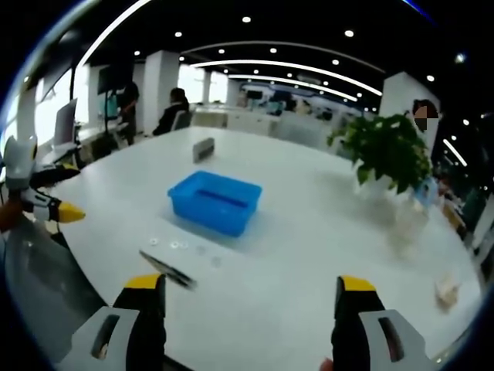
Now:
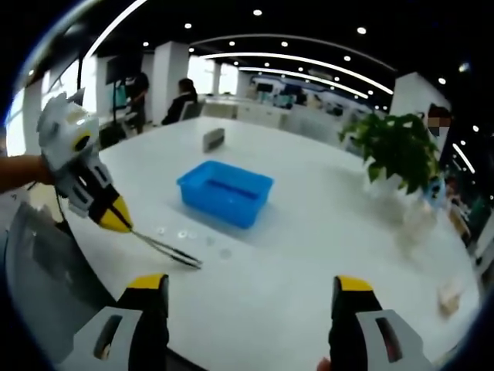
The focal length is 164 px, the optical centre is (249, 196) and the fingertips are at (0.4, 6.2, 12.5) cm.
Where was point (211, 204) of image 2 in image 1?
[201, 214]
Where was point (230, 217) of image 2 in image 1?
[221, 226]
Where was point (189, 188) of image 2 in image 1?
[180, 199]
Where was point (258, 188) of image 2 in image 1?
[248, 196]
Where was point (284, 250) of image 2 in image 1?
[275, 257]
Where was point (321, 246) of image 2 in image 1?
[312, 250]
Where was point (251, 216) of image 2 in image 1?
[241, 224]
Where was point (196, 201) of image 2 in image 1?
[187, 211]
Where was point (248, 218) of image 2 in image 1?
[239, 226]
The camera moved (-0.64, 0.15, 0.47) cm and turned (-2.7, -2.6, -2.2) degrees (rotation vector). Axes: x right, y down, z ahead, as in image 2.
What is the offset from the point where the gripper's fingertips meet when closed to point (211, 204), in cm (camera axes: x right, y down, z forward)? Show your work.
In image 1: (201, 214)
Lens distortion: small
Without the rotation = (201, 214) rotated by (2.7, 2.6, 2.2) degrees = (209, 204)
Parallax in x = 209 - 211 = -2 px, too small to triangulate
Depth by eye ≈ 29.7 cm
Right of the camera = (x - centre x) * depth / focal length = (211 - 249) * 29.7 / 164 = -6.9 cm
Down from the camera = (y - centre y) * depth / focal length = (204 - 196) * 29.7 / 164 = 1.4 cm
Offset = (right, down, depth) - fingertips = (-6.9, 1.4, 29.7) - (0.4, 6.2, 12.5) = (-7.3, -4.8, 17.2) cm
Between the fingers? no
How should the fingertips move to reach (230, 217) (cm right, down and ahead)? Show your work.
In image 1: (221, 226)
Lens distortion: small
Without the rotation = (221, 226) rotated by (2.7, 2.6, 2.2) degrees = (228, 217)
Parallax in x = 228 - 230 = -2 px, too small to triangulate
Depth by eye ≈ 29.8 cm
Right of the camera = (x - centre x) * depth / focal length = (230 - 249) * 29.8 / 164 = -3.5 cm
Down from the camera = (y - centre y) * depth / focal length = (217 - 196) * 29.8 / 164 = 3.8 cm
Offset = (right, down, depth) - fingertips = (-3.5, 3.8, 29.8) - (0.4, 6.2, 12.5) = (-3.9, -2.4, 17.3) cm
Between the fingers? no
